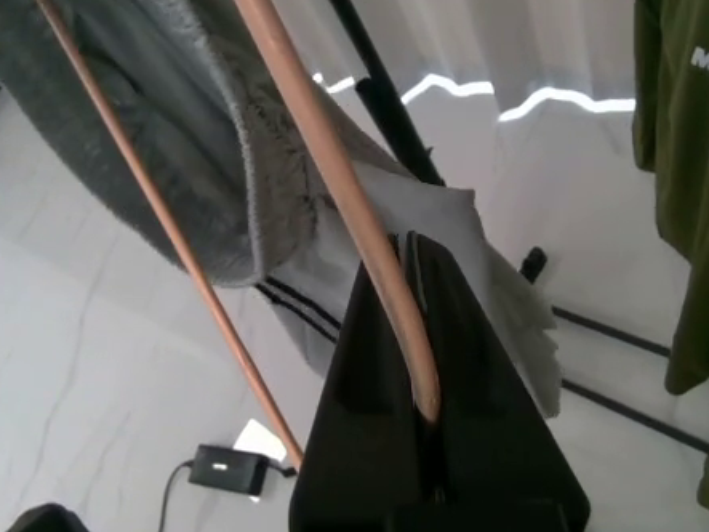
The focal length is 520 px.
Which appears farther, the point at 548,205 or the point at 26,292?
the point at 26,292

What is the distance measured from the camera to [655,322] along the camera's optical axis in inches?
40.95

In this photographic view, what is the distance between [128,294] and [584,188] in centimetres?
151.6

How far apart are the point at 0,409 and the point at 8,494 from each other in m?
0.353

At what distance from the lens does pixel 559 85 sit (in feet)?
4.650

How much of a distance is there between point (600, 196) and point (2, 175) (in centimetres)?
301.7

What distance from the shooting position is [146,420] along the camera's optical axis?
1534mm

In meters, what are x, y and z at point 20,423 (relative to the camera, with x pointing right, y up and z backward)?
(-1.161, -0.548, -1.784)

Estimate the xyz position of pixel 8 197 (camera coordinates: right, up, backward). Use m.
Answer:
(-1.781, 0.350, -2.657)

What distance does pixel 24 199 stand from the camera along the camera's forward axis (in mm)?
2561

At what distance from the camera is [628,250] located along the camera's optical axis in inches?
44.84

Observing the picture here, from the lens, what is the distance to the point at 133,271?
189.0cm

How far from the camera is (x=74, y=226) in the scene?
2234mm

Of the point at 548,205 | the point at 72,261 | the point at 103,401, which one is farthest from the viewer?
the point at 72,261

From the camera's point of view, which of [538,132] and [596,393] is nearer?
[596,393]

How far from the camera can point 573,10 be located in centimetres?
118.3

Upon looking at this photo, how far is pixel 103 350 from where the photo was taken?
1.767 metres

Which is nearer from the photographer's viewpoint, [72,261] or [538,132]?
[538,132]

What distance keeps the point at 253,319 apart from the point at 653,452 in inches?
41.24

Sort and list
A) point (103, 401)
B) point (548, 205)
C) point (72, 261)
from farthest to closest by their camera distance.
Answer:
point (72, 261)
point (103, 401)
point (548, 205)

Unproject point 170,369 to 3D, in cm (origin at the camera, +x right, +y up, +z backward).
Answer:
(-56.4, -31.8, -158.6)

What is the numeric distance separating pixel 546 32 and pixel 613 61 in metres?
0.179

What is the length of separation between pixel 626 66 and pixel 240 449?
134.4 centimetres
